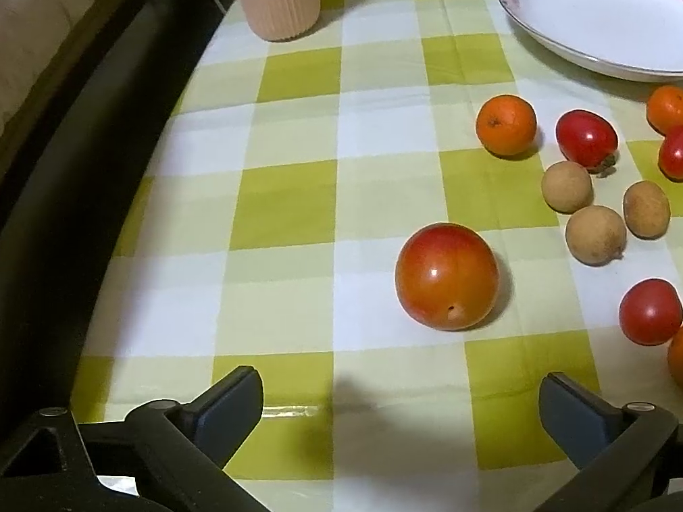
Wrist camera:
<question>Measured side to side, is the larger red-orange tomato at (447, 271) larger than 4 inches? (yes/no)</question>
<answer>No.</answer>
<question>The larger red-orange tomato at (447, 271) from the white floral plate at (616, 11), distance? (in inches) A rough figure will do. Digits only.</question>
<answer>11</answer>
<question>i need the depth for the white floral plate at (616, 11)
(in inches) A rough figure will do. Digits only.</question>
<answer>13</answer>
